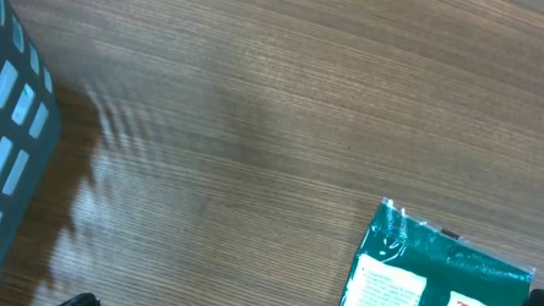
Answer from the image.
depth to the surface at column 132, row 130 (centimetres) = 32
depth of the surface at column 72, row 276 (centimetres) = 28
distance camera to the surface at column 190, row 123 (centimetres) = 32
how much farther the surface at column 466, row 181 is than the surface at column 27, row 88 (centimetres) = 8
